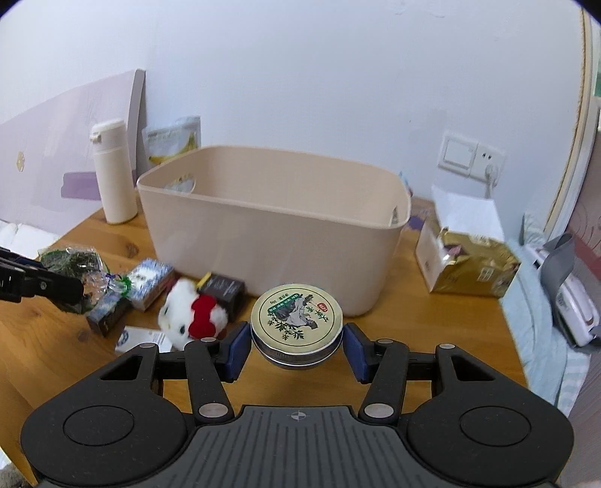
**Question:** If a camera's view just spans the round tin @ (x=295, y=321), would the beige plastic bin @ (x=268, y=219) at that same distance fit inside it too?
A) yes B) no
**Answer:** B) no

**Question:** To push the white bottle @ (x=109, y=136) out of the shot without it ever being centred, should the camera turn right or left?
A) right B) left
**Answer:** A) right

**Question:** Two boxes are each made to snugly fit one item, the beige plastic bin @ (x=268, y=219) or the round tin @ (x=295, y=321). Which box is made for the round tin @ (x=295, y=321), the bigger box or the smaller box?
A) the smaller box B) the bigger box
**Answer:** A) the smaller box

